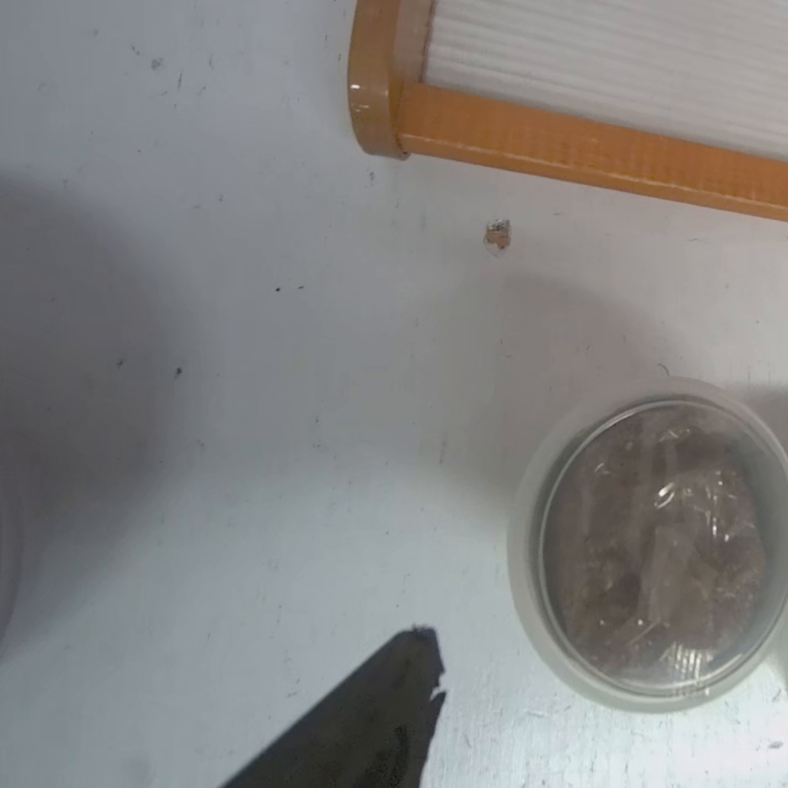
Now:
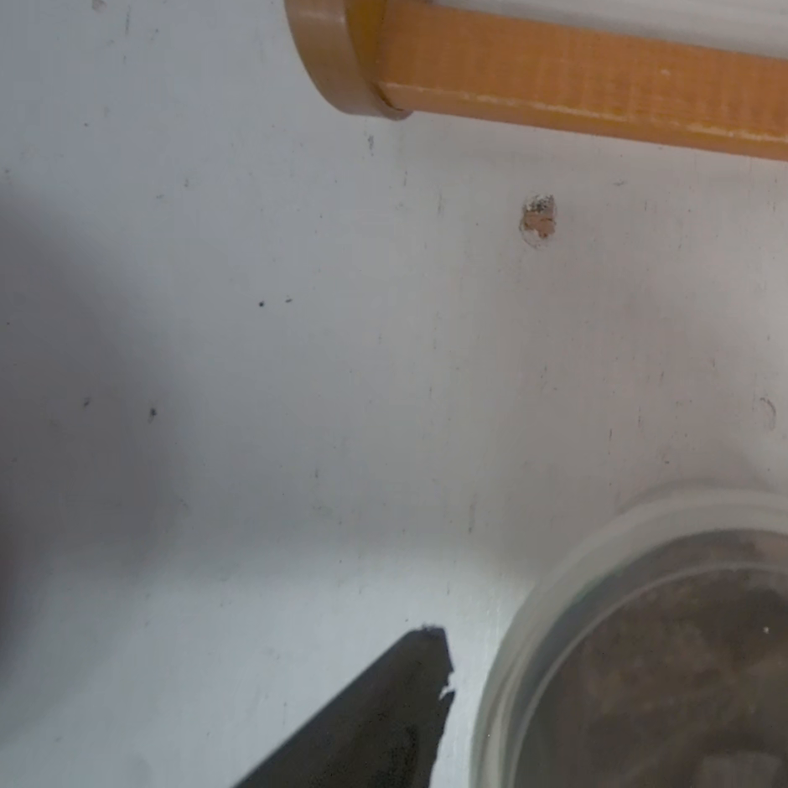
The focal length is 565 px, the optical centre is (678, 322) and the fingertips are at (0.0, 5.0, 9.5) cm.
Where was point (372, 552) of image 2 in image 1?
[361, 479]
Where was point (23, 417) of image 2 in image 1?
[61, 374]
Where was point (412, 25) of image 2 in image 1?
[422, 98]
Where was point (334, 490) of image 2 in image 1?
[331, 432]
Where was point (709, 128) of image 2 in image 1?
[623, 176]
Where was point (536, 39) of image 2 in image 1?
[506, 113]
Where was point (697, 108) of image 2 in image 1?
[615, 163]
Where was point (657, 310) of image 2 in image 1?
[584, 301]
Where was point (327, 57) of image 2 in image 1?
[370, 115]
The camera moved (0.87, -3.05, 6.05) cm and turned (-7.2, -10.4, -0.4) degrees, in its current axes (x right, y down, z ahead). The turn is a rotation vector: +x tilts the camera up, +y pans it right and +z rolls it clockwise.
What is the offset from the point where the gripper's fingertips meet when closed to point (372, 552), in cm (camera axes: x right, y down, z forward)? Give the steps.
Match in image 1: (361, 479)
Lens distortion: small
Corrected for the turn = (361, 479) rotated by (7.2, 10.4, 0.4) degrees = (490, 394)
Disparity in y = 394 - 552 = -158 px
Pixels from centre = 394 - 322 = 72 px
Depth = (focal length * move down - pixels from centre * move ahead) / disparity = (565 * (-3.05) - 72 * 6.05) / (-158) = (-1723.25 - 435.6) / (-158) = -2158.85 / (-158) = 13.7 cm
Right of the camera ≈ -7.5 cm
Down from the camera ≈ 5.2 cm
Offset = (right, down, depth) - fingertips = (-7.5, 5.2, 13.7) - (0.0, 5.0, 9.5) = (-7.5, 0.2, 4.2) cm
If I closed now, would that point be between the fingertips? no
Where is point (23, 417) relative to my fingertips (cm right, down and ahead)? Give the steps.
Match in image 1: (61, 374)
Lens distortion: small
Corrected for the turn = (61, 374) rotated by (7.2, 10.4, 0.4) degrees = (252, 297)
Disparity in x = 252 - 23 = 229 px
Pixels from centre = 252 - 678 = -426 px
Depth = (focal length * move right - pixels from centre * move ahead) / disparity = (565 * 0.87 - (-426) * 6.05) / 229 = (491.55 - (-2577.3)) / 229 = 3068.85 / 229 = 13.4 cm
Right of the camera ≈ -15.7 cm
Down from the camera ≈ 2.1 cm
Offset = (right, down, depth) - fingertips = (-15.7, 2.1, 13.4) - (0.0, 5.0, 9.5) = (-15.7, -2.9, 3.9) cm
If I closed now, would that point be between the fingertips? no
